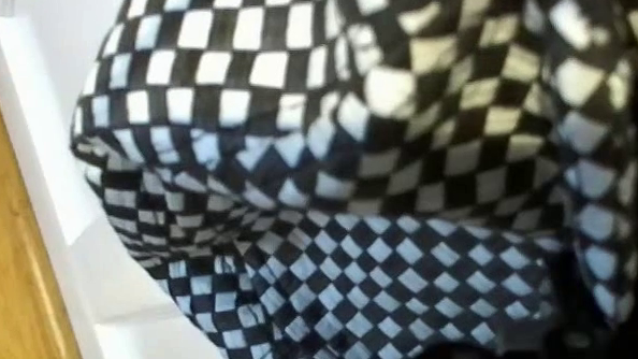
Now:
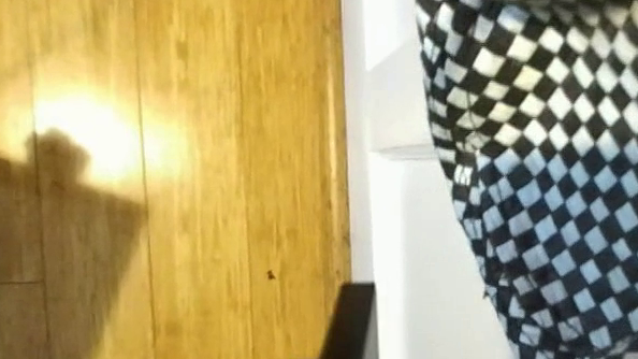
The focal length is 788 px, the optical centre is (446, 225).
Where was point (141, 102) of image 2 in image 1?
out of view
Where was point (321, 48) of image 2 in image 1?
[15, 232]
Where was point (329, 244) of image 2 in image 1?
out of view
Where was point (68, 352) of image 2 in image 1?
out of view
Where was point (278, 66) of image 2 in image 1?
out of view
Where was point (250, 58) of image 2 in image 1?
out of view
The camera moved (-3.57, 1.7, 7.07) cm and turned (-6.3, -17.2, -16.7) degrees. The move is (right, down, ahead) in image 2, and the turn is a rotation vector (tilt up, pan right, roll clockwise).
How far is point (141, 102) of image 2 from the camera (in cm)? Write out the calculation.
Same point in image 1: out of view, so can't triangulate
Estimated depth ≈ 115.9 cm
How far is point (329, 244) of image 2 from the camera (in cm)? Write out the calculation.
Same point in image 1: out of view, so can't triangulate
Estimated depth ≈ 124.4 cm
